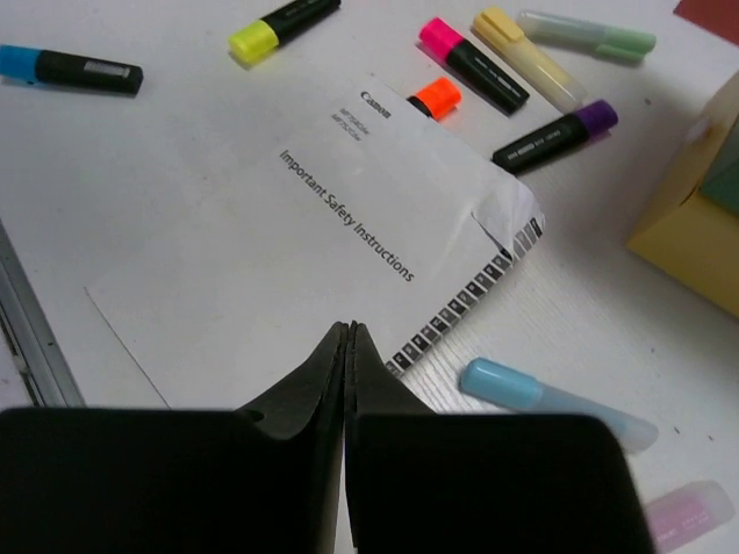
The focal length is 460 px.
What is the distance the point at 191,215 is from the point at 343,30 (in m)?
0.213

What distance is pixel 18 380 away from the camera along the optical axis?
27.3 cm

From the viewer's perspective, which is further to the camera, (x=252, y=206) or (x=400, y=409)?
(x=252, y=206)

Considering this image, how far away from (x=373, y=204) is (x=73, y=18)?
31.4cm

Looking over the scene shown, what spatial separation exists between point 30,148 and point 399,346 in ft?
1.016

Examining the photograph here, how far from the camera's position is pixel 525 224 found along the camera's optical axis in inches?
11.28

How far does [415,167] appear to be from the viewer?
0.316 meters

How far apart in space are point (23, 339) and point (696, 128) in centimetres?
49.5

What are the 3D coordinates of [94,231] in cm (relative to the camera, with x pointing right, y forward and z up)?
(-19.1, 31.4, 3.2)

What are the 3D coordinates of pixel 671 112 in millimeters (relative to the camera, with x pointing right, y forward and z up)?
(253, 380, 138)

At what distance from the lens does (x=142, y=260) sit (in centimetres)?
30.3

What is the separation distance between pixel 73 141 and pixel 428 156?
265 mm

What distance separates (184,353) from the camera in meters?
0.281

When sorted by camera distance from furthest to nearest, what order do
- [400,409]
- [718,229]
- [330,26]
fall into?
[330,26]
[718,229]
[400,409]

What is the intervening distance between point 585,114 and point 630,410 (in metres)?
0.222

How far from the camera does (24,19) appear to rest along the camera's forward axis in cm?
38.1

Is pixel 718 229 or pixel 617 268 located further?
pixel 617 268

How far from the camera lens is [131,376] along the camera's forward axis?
279mm

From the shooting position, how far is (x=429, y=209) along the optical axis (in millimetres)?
303

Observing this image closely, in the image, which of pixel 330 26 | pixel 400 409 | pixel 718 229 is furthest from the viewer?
pixel 330 26

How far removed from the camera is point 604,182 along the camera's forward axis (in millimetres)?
351

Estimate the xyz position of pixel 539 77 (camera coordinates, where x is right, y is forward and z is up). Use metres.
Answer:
(0.140, 0.375, 0.165)

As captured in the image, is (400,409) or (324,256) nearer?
(400,409)
